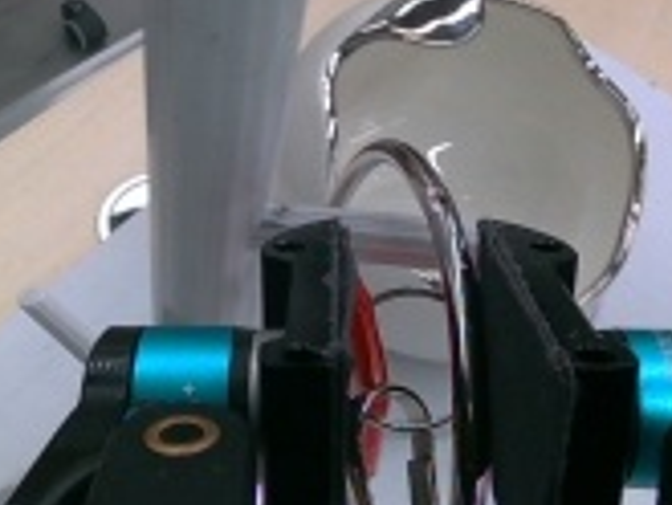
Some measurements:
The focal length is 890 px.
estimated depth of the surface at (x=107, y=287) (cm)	34.6
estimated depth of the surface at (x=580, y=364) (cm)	7.9
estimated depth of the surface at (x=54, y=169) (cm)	39.5
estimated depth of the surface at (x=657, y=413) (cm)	8.1
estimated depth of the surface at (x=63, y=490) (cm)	7.4
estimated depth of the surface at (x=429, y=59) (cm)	31.9
